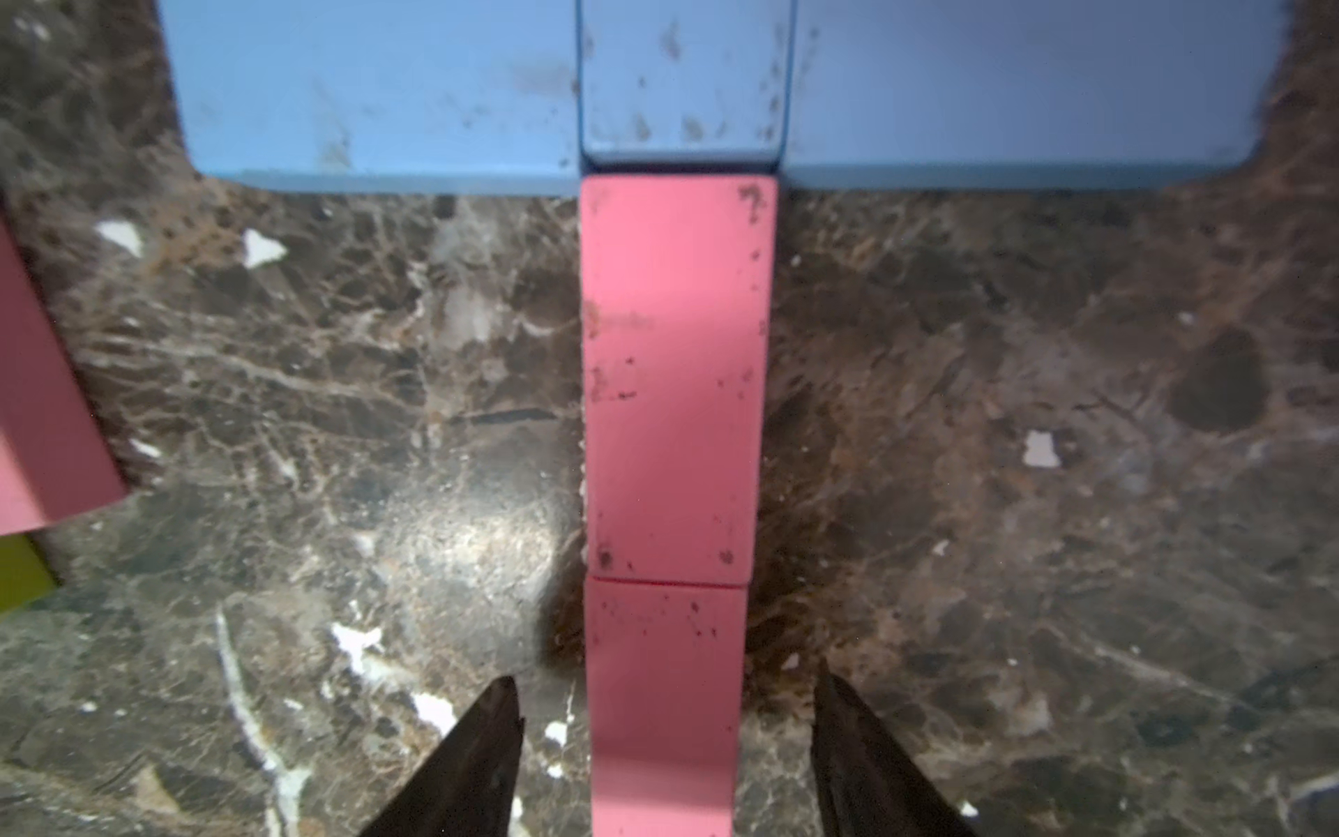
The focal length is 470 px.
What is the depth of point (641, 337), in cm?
7.2
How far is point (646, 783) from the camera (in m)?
0.09
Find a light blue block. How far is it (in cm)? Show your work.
Position in the image: (328, 94)
Opposite edges: (176, 97), (577, 97)
Size in the image = 577 - 176 = 401 px
Physical size ≈ 6.0 cm
Distance = focal length · physical size / size in the image = 470 · 6.0 / 401 = 7.0 cm
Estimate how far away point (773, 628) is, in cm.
9.8
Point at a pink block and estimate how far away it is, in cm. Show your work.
Position in the image: (676, 236)
Opposite edges: (585, 373), (763, 381)
Size in the image = √((763 - 585)² + (381 - 373)²) = 178 px
Physical size ≈ 2.8 cm
Distance = focal length · physical size / size in the image = 470 · 2.8 / 178 = 7.4 cm
